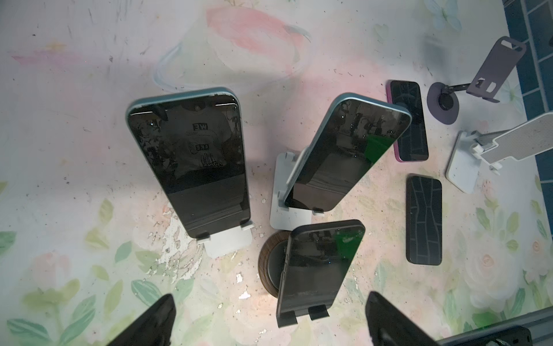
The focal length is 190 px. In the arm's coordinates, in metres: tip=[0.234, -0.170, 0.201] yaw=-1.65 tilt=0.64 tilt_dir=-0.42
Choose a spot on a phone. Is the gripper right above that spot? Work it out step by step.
Phone: pixel (185, 127)
Where the gripper would land: (234, 246)
Gap right in the picture ≈ -0.047 m
Gap up in the picture ≈ 0.094 m
Picture right, in the arm's axes = (cos(yaw), sin(yaw)) = (cos(-1.65), sin(-1.65)) = (-0.079, -0.997)
Picture up, in the arm's axes = (-sin(yaw), cos(yaw)) = (0.997, -0.079)
Move = gap right * picture right + gap up * picture up = -0.047 * (-0.079, -0.997) + 0.094 * (0.997, -0.079) = (0.097, 0.039) m
Target = tip + move = (0.234, -0.170) + (0.097, 0.039) = (0.331, -0.131) m
Distance to move = sqrt(0.097^2 + 0.039^2) = 0.105 m
Lined up (within 0.02 m)? 0.105 >= 0.02, so no
